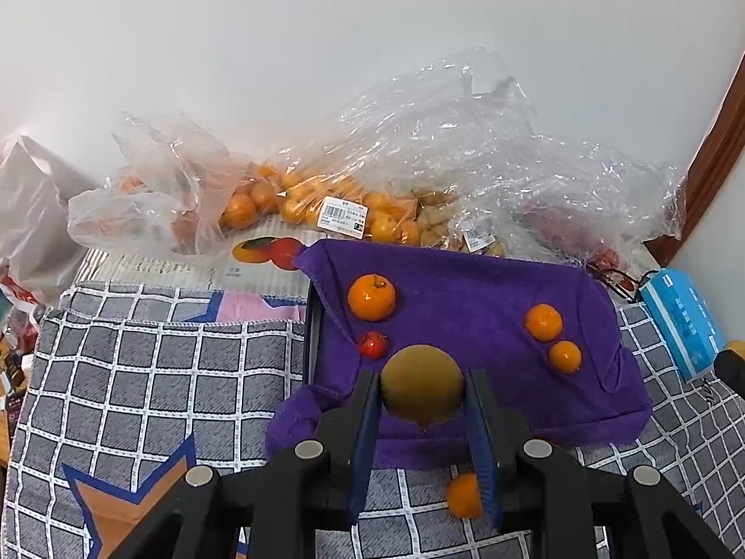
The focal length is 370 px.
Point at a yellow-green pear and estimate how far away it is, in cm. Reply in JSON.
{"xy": [422, 383], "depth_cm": 11.1}
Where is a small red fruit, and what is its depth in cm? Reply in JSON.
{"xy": [372, 345], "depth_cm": 30.2}
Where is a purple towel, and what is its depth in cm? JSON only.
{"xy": [475, 302], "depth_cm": 39.2}
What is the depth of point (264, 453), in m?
0.225
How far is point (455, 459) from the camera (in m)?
0.256
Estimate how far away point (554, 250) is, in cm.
45.2
